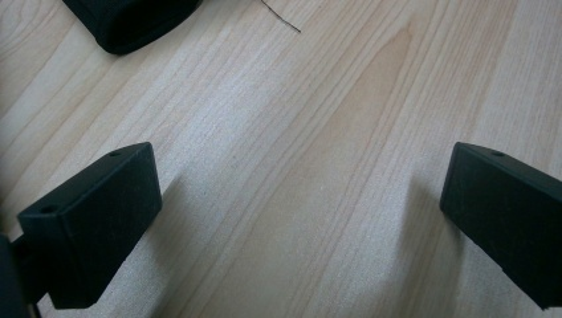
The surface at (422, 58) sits 11.9 cm from the camera.
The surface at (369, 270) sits 8.8 cm from the camera.
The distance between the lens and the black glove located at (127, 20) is 10.9 cm.
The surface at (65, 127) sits 10.6 cm from the camera.
